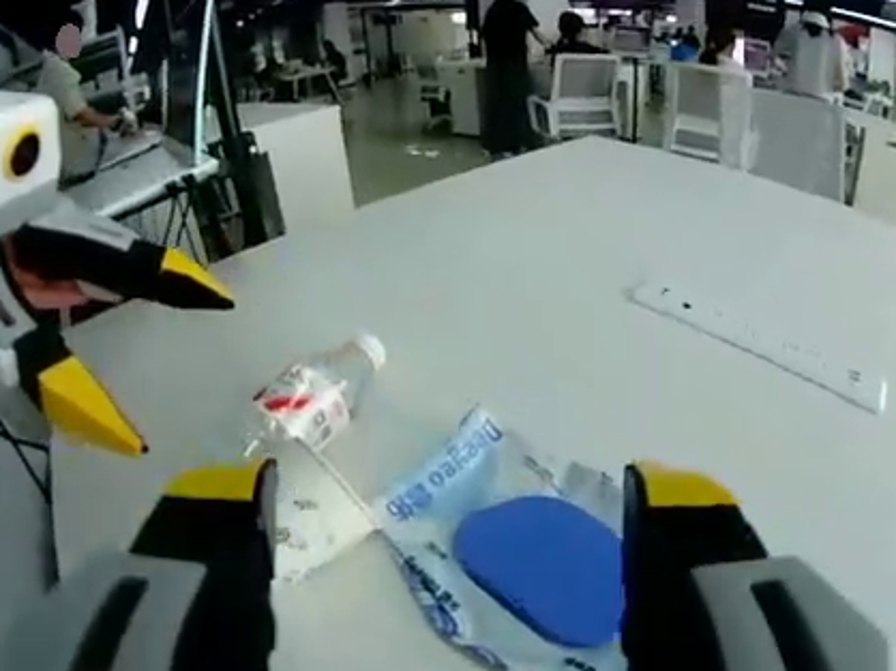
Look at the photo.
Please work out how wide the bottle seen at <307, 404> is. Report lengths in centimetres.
About 5.6 cm

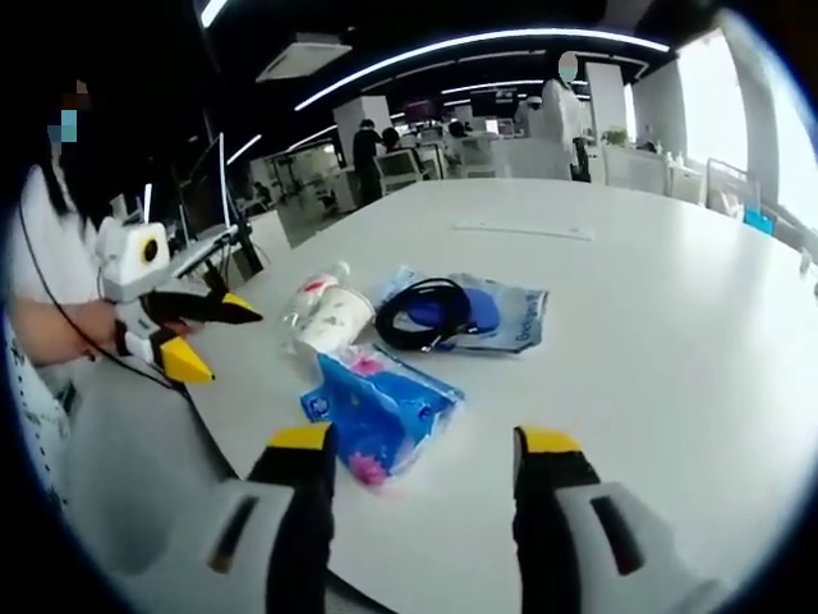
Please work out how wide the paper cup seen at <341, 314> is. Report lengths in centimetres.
About 5.5 cm

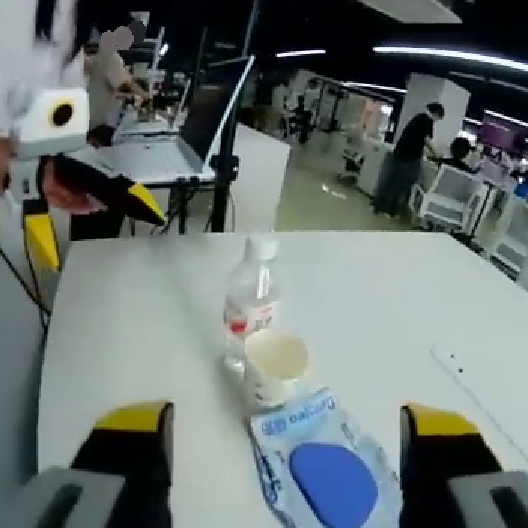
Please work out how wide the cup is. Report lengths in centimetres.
About 6.2 cm

